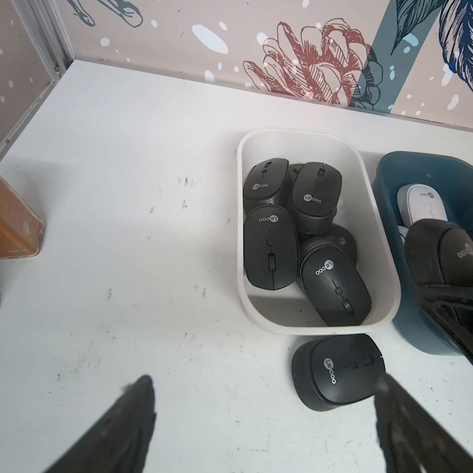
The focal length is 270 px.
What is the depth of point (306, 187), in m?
0.323
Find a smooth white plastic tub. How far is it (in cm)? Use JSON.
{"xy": [282, 310], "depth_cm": 30.3}
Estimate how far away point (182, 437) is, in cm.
23.9
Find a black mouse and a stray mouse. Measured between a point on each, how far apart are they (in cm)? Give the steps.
Black mouse: at (271, 252), depth ~ 27.1 cm
Stray mouse: at (332, 283), depth ~ 27.7 cm
Difference across the image ~ 7.0 cm
Depth difference = 27.7 - 27.1 = 0.6 cm
Straight-line distance = sqrt(difference across the image**2 + depth difference**2) = sqrt(7.0**2 + 0.6**2) = 7.0 cm
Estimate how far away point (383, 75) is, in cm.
50.5
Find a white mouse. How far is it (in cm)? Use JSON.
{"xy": [420, 203], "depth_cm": 37.3}
